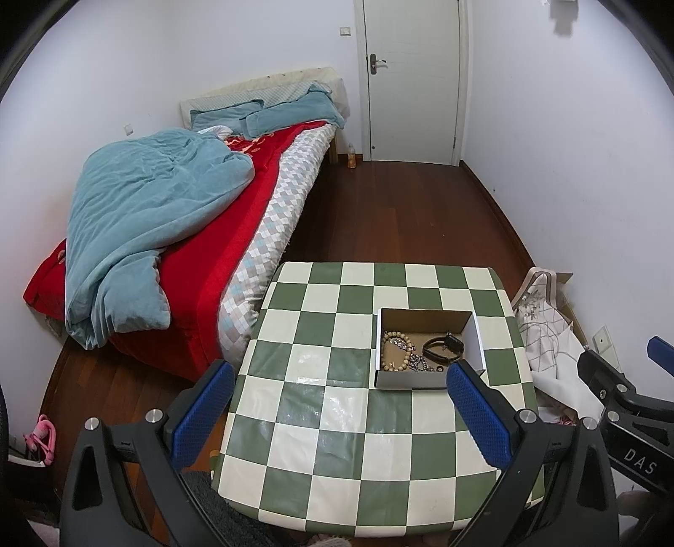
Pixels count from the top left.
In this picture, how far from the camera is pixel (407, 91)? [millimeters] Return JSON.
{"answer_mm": 1697}
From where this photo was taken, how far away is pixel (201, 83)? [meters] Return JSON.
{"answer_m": 1.640}
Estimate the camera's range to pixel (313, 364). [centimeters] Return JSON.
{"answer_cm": 46.3}
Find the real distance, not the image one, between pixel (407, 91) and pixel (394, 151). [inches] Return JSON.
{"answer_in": 24.5}
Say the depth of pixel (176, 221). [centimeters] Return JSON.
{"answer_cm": 62.4}
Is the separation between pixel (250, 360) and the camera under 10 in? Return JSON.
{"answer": false}
